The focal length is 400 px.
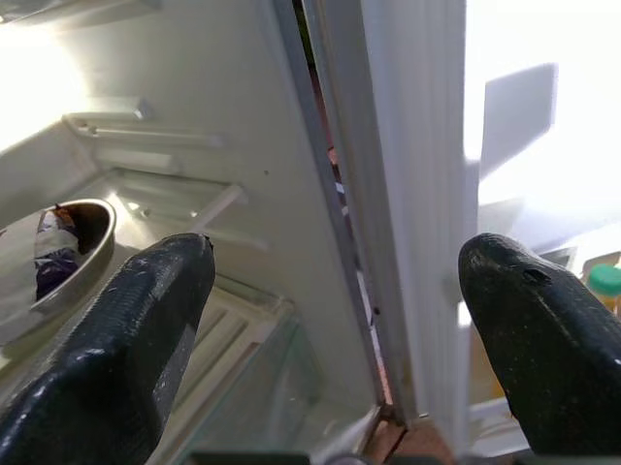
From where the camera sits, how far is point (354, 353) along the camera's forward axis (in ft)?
1.601

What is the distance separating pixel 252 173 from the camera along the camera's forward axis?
35.7cm

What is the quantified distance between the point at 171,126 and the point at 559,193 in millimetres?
341

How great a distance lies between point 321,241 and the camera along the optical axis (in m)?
0.374

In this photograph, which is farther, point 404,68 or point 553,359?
point 404,68

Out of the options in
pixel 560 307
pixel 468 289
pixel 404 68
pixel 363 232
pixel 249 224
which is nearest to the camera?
pixel 560 307

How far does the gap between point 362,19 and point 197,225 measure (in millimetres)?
236

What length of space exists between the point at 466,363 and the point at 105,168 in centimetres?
47.4

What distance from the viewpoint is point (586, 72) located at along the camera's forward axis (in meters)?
0.262

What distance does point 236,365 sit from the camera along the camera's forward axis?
0.419 m

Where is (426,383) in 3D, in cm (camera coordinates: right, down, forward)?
(13.2, 17.8, 46.2)

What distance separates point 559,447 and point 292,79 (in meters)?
0.252

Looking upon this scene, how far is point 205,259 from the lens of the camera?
9.3 cm

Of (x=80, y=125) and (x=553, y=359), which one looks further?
(x=80, y=125)

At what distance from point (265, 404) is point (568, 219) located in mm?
387

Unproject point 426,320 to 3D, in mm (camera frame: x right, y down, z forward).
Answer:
(103, 81, 361)

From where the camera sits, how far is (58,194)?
19.44 inches

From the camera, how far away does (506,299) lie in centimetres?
7.9

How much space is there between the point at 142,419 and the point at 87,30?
40.0cm

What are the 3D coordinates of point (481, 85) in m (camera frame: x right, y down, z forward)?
(0.078, -0.068, 0.184)

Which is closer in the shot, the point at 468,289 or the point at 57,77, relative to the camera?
the point at 468,289

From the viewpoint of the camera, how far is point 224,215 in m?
0.425

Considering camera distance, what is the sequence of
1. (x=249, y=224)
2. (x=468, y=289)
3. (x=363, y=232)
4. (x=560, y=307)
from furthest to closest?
1. (x=249, y=224)
2. (x=363, y=232)
3. (x=468, y=289)
4. (x=560, y=307)
